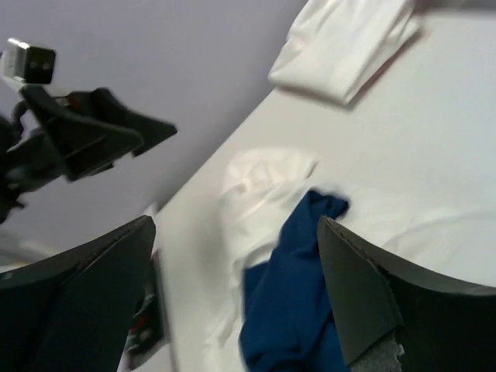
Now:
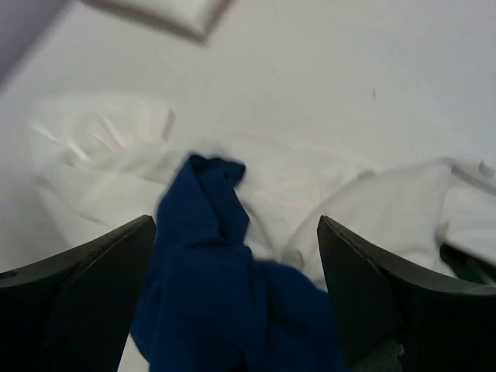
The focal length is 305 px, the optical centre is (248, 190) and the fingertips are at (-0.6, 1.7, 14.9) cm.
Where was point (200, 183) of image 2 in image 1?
[310, 211]
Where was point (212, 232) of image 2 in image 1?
[308, 247]
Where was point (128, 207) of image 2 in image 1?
[265, 226]
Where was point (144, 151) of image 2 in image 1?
[285, 187]
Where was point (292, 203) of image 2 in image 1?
[378, 232]
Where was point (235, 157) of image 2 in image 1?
[345, 196]
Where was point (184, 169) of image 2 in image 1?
[302, 200]
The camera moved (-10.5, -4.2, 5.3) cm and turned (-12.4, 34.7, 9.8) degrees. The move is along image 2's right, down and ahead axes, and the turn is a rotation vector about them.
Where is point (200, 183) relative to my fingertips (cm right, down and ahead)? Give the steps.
Match in image 1: (310, 211)
Lens distortion: small
Corrected for the turn = (310, 211) rotated by (12.4, -34.7, -9.8) degrees = (114, 147)
Parallax in x = 114 - 200 = -86 px
Pixels from centre = 114 - 248 = -134 px
Depth = (focal length * move right - pixels from centre * move ahead) / parallax = (305 * (-10.5) - (-134) * 5.3) / (-86) = (-3202.5 - (-710.2)) / (-86) = -2492.3 / (-86) = 29.0 cm
Right of the camera = (x - centre x) * depth / focal length = (200 - 248) * 29.0 / 305 = -4.6 cm
Down from the camera = (y - centre y) * depth / focal length = (183 - 190) * 29.0 / 305 = -0.7 cm
From the fingertips = (right, down, depth) - fingertips = (-4.6, -0.7, 29.0) - (-0.6, 1.7, 14.9) = (-4.0, -2.4, 14.1) cm
Between the fingers? no
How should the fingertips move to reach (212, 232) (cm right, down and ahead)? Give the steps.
Match in image 1: (308, 247)
Lens distortion: small
Corrected for the turn = (308, 247) rotated by (12.4, -34.7, -9.8) degrees = (119, 185)
Parallax in x = 119 - 212 = -93 px
Pixels from centre = 119 - 248 = -129 px
Depth = (focal length * move right - pixels from centre * move ahead) / parallax = (305 * (-10.5) - (-129) * 5.3) / (-93) = (-3202.5 - (-683.7)) / (-93) = -2518.8 / (-93) = 27.1 cm
Right of the camera = (x - centre x) * depth / focal length = (212 - 248) * 27.1 / 305 = -3.2 cm
Down from the camera = (y - centre y) * depth / focal length = (232 - 190) * 27.1 / 305 = 3.7 cm
From the fingertips = (right, down, depth) - fingertips = (-3.2, 3.7, 27.1) - (-0.6, 1.7, 14.9) = (-2.6, 2.0, 12.2) cm
Between the fingers? no
